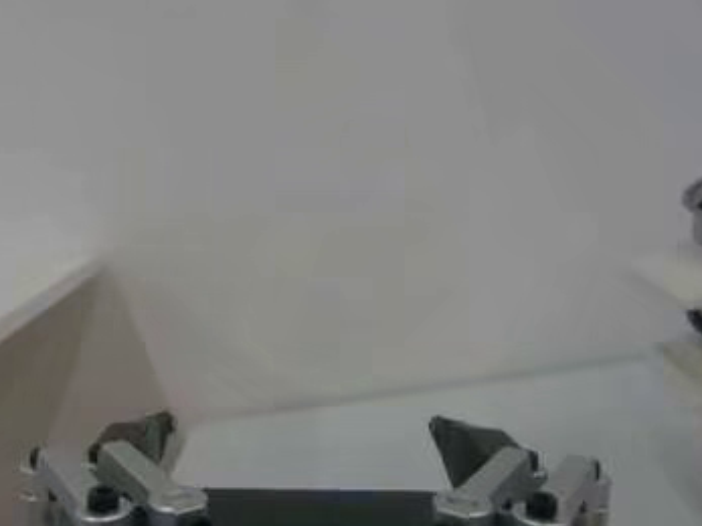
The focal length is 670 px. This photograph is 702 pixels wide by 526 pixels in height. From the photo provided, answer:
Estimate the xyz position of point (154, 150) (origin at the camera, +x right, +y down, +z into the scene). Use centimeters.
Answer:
(-19.9, -11.4, 65.7)

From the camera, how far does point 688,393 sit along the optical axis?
400 millimetres

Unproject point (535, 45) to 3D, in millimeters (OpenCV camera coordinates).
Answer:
(169, -202, 640)

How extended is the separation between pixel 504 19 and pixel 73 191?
45.6 cm

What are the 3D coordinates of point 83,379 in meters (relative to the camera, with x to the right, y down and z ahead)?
(-0.302, 0.131, 0.723)

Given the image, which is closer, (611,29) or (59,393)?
(611,29)

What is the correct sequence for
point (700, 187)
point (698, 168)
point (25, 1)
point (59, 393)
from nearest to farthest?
point (700, 187)
point (25, 1)
point (698, 168)
point (59, 393)

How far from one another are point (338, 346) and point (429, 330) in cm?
9.7

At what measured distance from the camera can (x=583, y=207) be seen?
2.229 feet

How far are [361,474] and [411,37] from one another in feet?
1.322

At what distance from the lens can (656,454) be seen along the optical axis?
555 millimetres

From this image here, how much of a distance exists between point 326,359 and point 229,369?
0.351 ft

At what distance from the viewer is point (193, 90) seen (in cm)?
64.2

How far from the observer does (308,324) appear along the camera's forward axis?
70.7 cm

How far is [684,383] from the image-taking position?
16.02 inches

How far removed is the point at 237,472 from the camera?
24.40 inches

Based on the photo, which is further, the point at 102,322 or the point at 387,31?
the point at 102,322

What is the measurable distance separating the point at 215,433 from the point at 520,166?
1.366 ft

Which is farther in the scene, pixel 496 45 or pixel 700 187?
pixel 496 45

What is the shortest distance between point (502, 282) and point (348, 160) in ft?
0.655

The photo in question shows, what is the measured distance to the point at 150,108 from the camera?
0.646 meters

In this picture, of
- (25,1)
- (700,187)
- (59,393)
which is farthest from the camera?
(59,393)

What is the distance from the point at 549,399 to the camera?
26.00 inches
